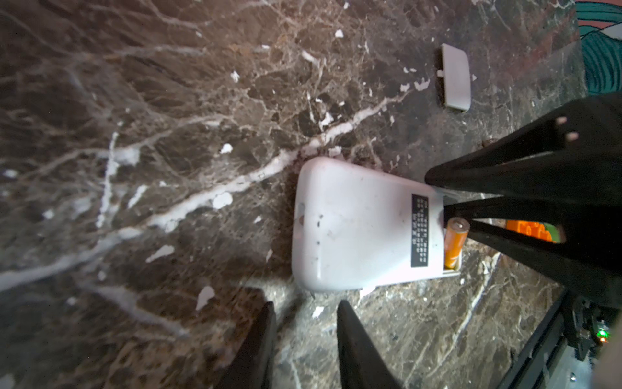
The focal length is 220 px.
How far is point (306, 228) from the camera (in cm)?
8.9
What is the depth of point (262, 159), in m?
0.101
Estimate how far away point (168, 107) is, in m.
0.085
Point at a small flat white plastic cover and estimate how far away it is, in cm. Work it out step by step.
Location: (455, 78)
Edges: (454, 47), (458, 109)
Size in pixels = sqrt((458 - 454)**2 + (109 - 47)**2) = 62 px
Physical size ~ 5.0 cm
Distance = focal length * physical size / size in pixels = 220 * 5.0 / 62 = 17.7 cm
